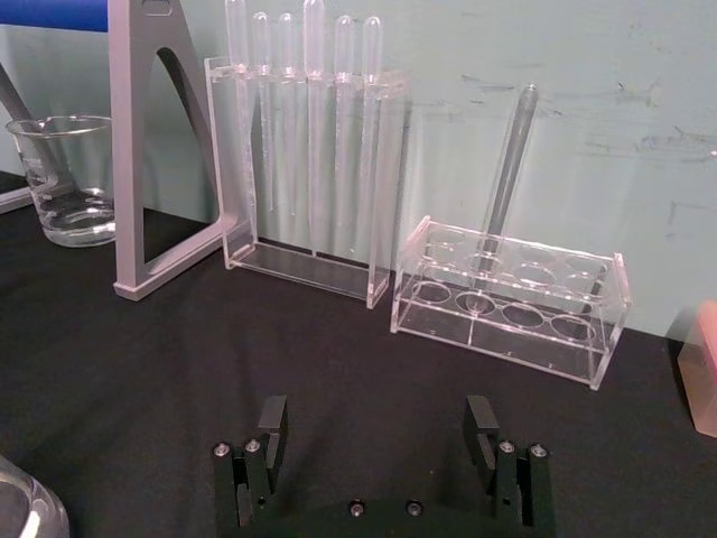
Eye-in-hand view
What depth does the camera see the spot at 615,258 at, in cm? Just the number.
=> 33.5
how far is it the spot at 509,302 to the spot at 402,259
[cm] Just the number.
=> 10.3
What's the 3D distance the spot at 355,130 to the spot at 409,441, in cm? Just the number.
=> 26.0
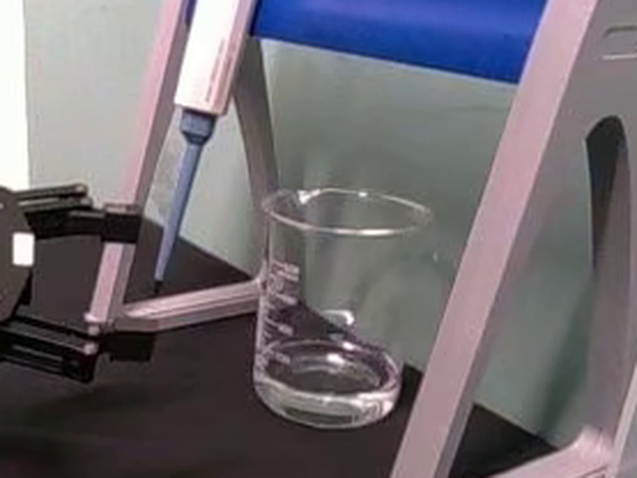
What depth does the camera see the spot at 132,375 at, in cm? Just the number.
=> 54.8
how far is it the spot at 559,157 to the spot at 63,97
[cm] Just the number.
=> 73.2
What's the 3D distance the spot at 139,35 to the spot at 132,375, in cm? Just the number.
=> 40.4
